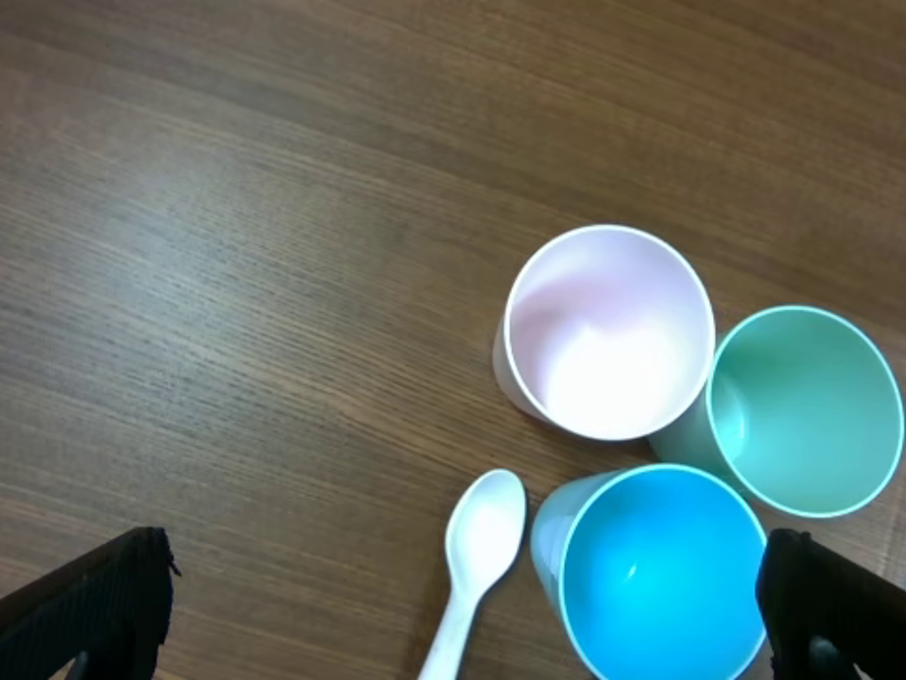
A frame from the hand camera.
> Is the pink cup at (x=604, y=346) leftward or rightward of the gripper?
right
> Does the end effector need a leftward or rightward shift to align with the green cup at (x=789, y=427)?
right
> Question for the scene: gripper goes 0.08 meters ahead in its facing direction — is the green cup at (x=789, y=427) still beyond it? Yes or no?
yes
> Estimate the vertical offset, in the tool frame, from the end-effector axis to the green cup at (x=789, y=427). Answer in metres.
0.080 down
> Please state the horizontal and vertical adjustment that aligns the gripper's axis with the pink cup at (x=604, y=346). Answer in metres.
0.064 right, then 0.057 down
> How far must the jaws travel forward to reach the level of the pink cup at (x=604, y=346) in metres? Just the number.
0.188
